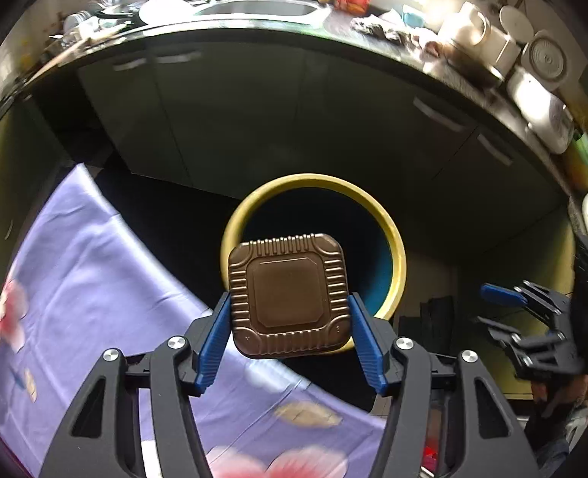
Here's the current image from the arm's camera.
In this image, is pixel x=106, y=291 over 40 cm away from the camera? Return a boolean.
false
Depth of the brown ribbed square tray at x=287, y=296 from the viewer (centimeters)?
approx. 10.5 cm
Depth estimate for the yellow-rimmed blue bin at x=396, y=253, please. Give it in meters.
approx. 0.292 m
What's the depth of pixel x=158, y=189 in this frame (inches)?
approx. 39.2 in
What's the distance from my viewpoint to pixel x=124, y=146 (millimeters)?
approx. 764 mm
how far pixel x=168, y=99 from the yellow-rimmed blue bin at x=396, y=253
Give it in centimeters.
approx. 68.6 cm
